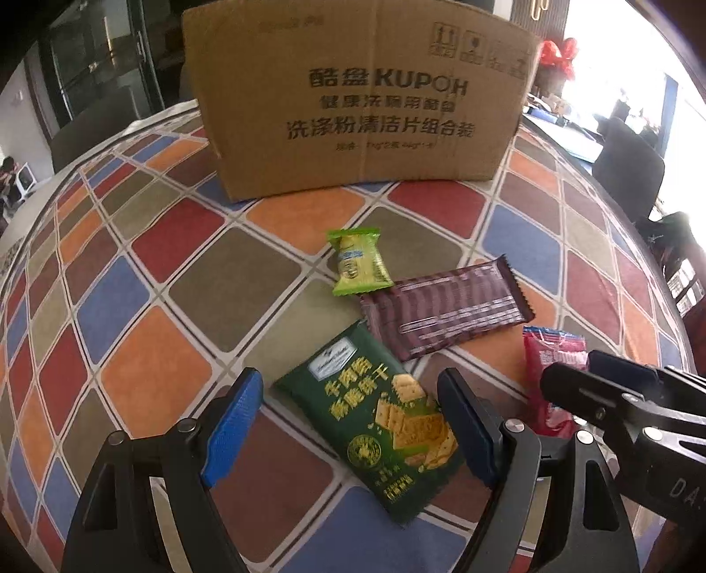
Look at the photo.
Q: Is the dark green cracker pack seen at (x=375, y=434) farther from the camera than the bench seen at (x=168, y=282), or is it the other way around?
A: the bench
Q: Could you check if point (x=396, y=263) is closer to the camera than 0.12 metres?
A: no
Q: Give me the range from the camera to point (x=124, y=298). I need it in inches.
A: 5.6 inches
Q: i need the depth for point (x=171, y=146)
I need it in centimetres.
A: 26.2 centimetres
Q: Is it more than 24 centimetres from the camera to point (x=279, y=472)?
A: no
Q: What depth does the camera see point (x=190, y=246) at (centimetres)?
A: 16.5 centimetres
